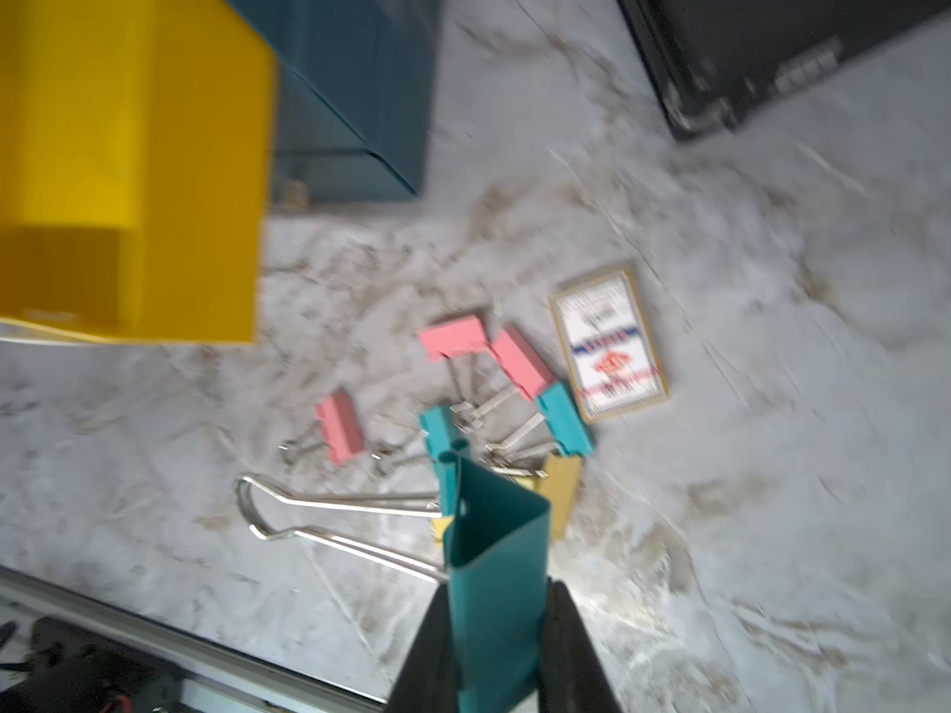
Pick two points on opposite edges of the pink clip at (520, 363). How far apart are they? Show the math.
True span ≈ 5.0 cm
Edges: (499, 335), (542, 391)
Span in pixels = sqrt((542 - 499)^2 + (391 - 335)^2) = 71 px
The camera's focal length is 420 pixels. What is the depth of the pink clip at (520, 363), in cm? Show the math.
Distance = focal length * true span / span in pixels = 420 * 5.0 / 71 = 29.6 cm
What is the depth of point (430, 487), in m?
0.34
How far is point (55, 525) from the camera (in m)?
0.45
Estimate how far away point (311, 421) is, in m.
0.37
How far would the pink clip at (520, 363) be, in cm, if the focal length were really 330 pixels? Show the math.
Distance = focal length * true span / span in pixels = 330 * 5.0 / 71 = 23.2 cm
